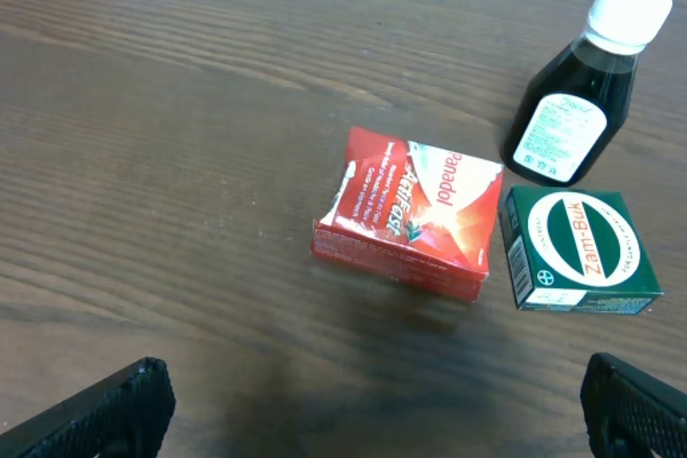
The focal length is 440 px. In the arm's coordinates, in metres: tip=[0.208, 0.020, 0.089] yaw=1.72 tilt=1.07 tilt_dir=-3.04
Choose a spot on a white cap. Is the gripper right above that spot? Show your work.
White cap: pixel (632, 6)
Spot straight below the gripper: (341, 448)
Gap right in the image ≈ 0.115 m
Gap up in the image ≈ 0.159 m
Image right, in the arm's axes = (cos(yaw), sin(yaw)) = (cos(1.72), sin(1.72)) = (-0.149, 0.989)
Image up, in the arm's axes = (-sin(yaw), cos(yaw)) = (-0.989, -0.149)
Move = gap right × image right + gap up × image up = 0.115 × (-0.149, 0.989) + 0.159 × (-0.989, -0.149) = (-0.174, 0.090) m
Goal = tip + move = (0.208, 0.020) + (-0.174, 0.090) = (0.034, 0.110) m
Length of the move = √((-0.174)² + 0.090²) = 0.196 m
Lined up (within 0.02 m)? 0.196 ≥ 0.02, so no
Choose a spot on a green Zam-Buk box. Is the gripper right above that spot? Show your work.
Green Zam-Buk box: pixel (582, 271)
Spot straight below the gripper: (341, 448)
Gap right in the image ≈ 0.111 m
Gap up in the image ≈ 0.075 m
Image right, in the arm's axes = (cos(yaw), sin(yaw)) = (cos(1.72), sin(1.72)) = (-0.149, 0.989)
Image up, in the arm's axes = (-sin(yaw), cos(yaw)) = (-0.989, -0.149)
Move = gap right × image right + gap up × image up = 0.111 × (-0.149, 0.989) + 0.075 × (-0.989, -0.149) = (-0.091, 0.099) m
Goal = tip + move = (0.208, 0.020) + (-0.091, 0.099) = (0.117, 0.119) m
Length of the move = √((-0.091)² + 0.099²) = 0.134 m
Lined up (within 0.02 m)? 0.134 ≥ 0.02, so no
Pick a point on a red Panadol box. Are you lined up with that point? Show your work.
Red Panadol box: pixel (406, 224)
Spot straight below the gripper: (341, 448)
Gap right in the image ≈ 0.026 m
Gap up in the image ≈ 0.092 m
Image right, in the arm's axes = (cos(yaw), sin(yaw)) = (cos(1.72), sin(1.72)) = (-0.149, 0.989)
Image up, in the arm's axes = (-sin(yaw), cos(yaw)) = (-0.989, -0.149)
Move = gap right × image right + gap up × image up = 0.026 × (-0.149, 0.989) + 0.092 × (-0.989, -0.149) = (-0.095, 0.012) m
Goal = tip + move = (0.208, 0.020) + (-0.095, 0.012) = (0.113, 0.032) m
Length of the move = √((-0.095)² + 0.012²) = 0.096 m
Lined up (within 0.02 m)? 0.096 ≥ 0.02, so no
